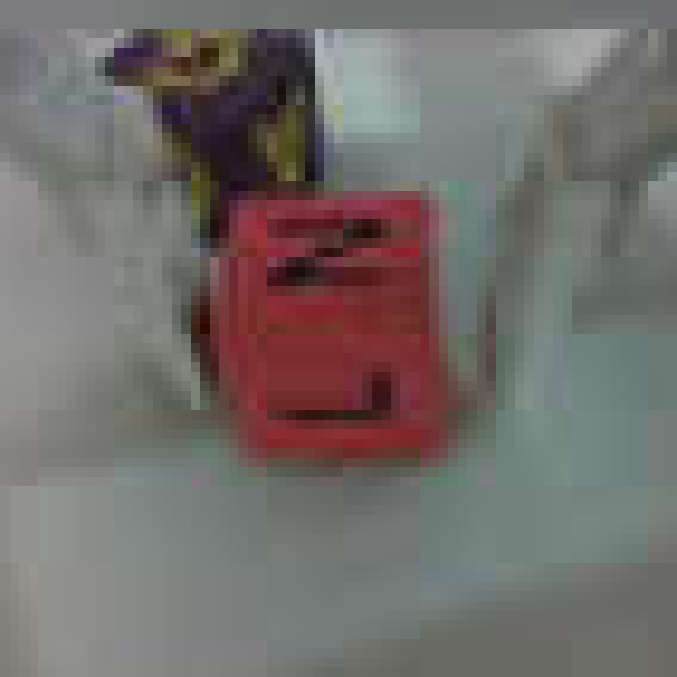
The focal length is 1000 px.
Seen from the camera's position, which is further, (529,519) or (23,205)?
(23,205)

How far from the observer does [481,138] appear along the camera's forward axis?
226 mm

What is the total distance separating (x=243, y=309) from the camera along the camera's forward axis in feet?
0.546

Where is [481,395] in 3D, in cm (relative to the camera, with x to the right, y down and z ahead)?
(2.5, 1.0, 17.7)

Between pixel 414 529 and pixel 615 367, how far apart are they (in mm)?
50

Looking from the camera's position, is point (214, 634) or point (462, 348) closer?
point (214, 634)

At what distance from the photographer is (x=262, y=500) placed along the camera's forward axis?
0.541 ft

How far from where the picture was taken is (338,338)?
164mm

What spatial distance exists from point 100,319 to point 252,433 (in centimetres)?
4.2

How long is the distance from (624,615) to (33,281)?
5.07 inches

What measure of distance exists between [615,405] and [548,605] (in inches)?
1.61

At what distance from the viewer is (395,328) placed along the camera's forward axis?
0.531 feet

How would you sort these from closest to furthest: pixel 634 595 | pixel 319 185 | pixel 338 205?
pixel 634 595
pixel 338 205
pixel 319 185

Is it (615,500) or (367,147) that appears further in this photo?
(367,147)

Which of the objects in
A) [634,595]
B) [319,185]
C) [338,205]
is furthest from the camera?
[319,185]

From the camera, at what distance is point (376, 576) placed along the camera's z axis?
154 millimetres

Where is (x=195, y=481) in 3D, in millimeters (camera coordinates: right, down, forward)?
(-24, 24, 168)

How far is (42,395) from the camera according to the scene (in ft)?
0.602

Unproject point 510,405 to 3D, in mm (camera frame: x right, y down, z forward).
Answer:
(30, 12, 175)

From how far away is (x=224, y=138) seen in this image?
184mm

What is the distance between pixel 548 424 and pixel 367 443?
0.031m

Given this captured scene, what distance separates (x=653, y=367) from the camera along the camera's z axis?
0.179m

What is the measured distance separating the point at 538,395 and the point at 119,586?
7.7cm
